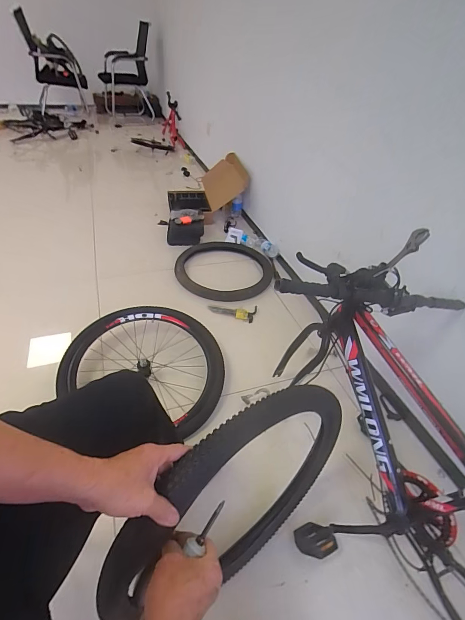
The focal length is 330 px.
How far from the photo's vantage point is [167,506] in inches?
16.40

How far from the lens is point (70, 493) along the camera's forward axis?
0.363 metres

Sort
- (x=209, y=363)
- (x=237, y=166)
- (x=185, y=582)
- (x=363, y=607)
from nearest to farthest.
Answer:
(x=185, y=582), (x=363, y=607), (x=209, y=363), (x=237, y=166)

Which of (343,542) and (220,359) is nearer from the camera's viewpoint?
(343,542)

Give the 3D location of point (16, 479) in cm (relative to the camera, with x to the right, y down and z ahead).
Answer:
(-21.7, 17.1, 33.5)

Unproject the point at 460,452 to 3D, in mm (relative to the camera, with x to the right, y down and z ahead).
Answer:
(431, 269, 630)

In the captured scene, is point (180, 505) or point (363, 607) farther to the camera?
point (363, 607)

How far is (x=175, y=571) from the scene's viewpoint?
382 millimetres

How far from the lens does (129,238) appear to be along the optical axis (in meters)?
2.153

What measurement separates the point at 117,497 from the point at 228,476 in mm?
701

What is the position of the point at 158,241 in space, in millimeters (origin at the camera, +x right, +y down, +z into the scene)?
(-449, -413, 2009)

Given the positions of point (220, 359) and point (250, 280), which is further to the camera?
point (250, 280)

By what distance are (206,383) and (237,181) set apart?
125.2 cm

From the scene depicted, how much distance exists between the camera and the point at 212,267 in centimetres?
169.5

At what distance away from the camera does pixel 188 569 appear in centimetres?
38.9

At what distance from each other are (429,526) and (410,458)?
0.279 meters

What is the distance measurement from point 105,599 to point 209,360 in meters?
0.720

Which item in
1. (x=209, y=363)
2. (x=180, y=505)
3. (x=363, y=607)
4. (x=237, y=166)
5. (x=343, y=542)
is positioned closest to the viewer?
(x=180, y=505)

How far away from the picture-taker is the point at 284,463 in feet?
3.256

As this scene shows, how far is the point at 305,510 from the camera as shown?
3.024ft

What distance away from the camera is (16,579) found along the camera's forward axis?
411 millimetres

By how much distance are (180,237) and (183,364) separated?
909 millimetres

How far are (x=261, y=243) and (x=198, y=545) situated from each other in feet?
4.976
